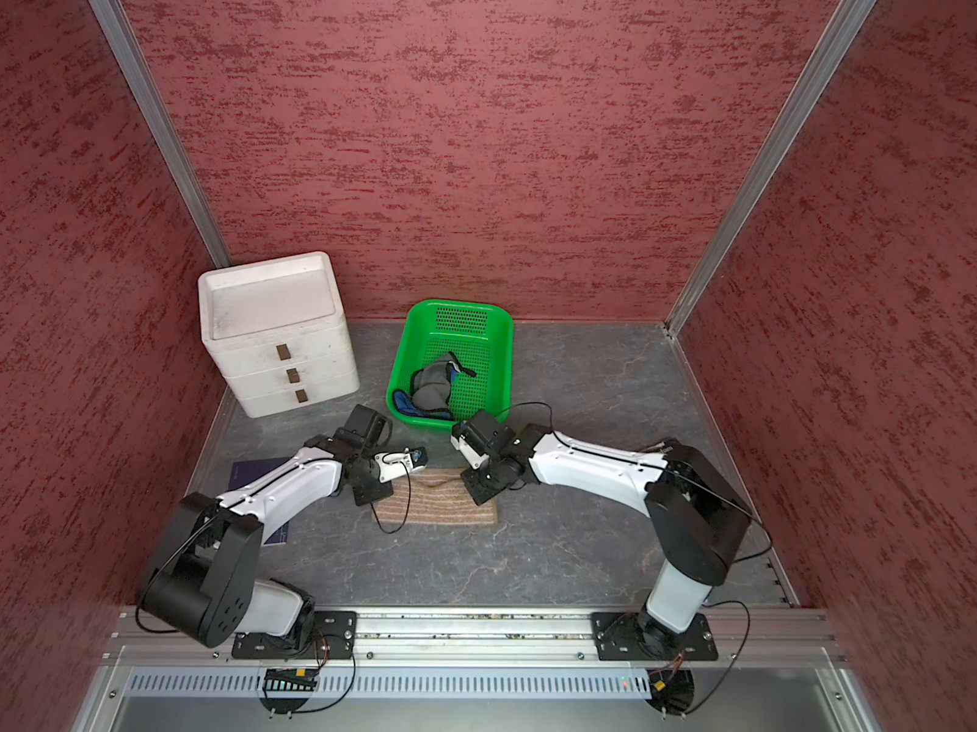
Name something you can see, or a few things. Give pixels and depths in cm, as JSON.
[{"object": "grey blue cloth", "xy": [431, 386], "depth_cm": 100.7}, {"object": "aluminium rail frame", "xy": [775, 670], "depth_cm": 77.0}, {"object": "white three-drawer cabinet", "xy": [277, 328], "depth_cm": 88.0}]
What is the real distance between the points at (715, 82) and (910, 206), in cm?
37.3
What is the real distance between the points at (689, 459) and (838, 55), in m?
0.784
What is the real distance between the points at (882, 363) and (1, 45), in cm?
130.1
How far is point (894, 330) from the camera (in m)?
0.664
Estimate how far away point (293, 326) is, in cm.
88.3
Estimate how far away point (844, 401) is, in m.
0.746
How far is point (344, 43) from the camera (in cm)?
75.4
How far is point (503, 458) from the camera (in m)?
0.673
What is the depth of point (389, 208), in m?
0.996
